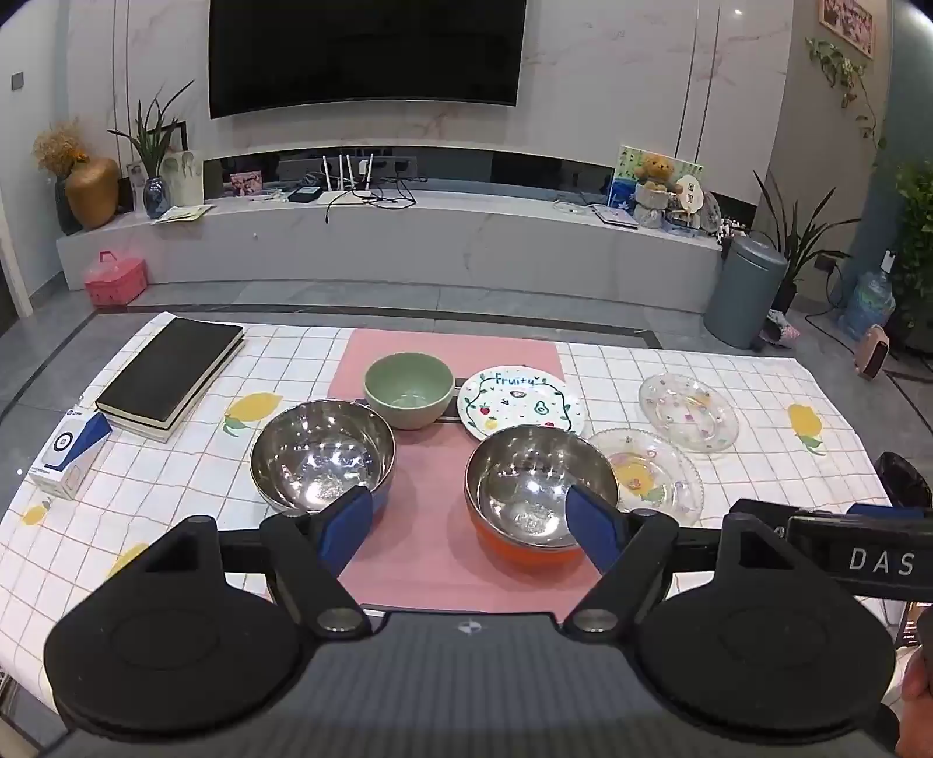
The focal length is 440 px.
What's bigger in reality, the grey bin at pixel x=753, y=269 or the green bowl at pixel x=409, y=388?

grey bin

Which way must the green bowl at pixel x=409, y=388 move to reach the black book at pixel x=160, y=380, left or right?

left

right or left: where does the grey bin at pixel x=753, y=269 have to go to get to the green bowl at pixel x=409, y=388?

left

